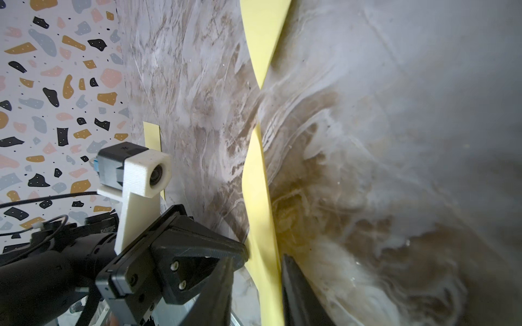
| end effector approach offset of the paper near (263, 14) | 6.9cm |
